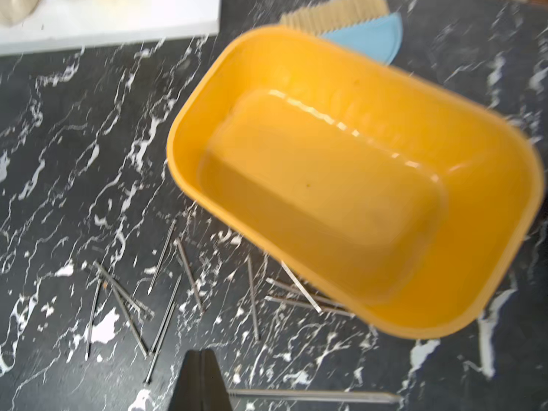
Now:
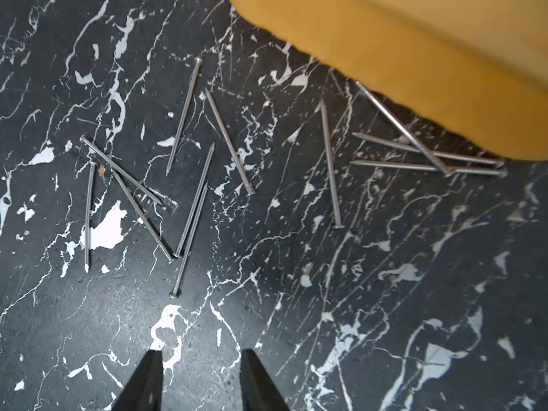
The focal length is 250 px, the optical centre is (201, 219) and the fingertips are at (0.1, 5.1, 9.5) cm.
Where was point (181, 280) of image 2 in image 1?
[152, 371]
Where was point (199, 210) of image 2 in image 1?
[168, 320]
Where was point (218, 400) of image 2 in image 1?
out of view
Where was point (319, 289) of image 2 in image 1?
[245, 385]
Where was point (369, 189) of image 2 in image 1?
[277, 316]
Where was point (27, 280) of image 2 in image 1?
[41, 362]
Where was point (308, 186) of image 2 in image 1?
[239, 310]
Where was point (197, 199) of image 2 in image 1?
[167, 312]
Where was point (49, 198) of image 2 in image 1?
[66, 301]
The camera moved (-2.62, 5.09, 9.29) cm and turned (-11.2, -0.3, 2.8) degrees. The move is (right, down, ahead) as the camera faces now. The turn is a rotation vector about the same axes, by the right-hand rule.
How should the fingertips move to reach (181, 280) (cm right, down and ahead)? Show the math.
In image 1: (152, 371)
Lens distortion: small, but non-square pixels can throw off triangulation
Estimated depth ~ 17.0 cm
Right of the camera ~ -1.3 cm
Down from the camera ~ 3.9 cm
From the fingertips = (right, down, depth) - fingertips = (-1.3, 3.9, 17.0) - (0.1, 5.1, 9.5) = (-1.4, -1.2, 7.5) cm
Between the fingers? no
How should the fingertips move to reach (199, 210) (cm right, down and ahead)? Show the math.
In image 1: (168, 320)
Lens distortion: small, but non-square pixels can throw off triangulation
Estimated depth ~ 16.8 cm
Right of the camera = (x - centre x) * depth / focal length = (199 - 201) * 16.8 / 250 = -0.1 cm
Down from the camera = (y - centre y) * depth / focal length = (210 - 219) * 16.8 / 250 = -0.6 cm
From the fingertips = (right, down, depth) - fingertips = (-0.1, -0.6, 16.8) - (0.1, 5.1, 9.5) = (-0.2, -5.7, 7.3) cm
Between the fingers? no
